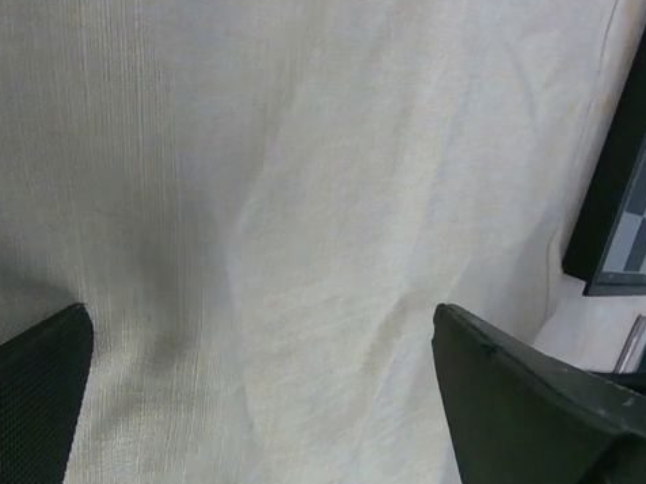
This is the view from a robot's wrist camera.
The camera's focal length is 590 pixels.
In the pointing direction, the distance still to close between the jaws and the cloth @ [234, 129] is 5.0 centimeters.
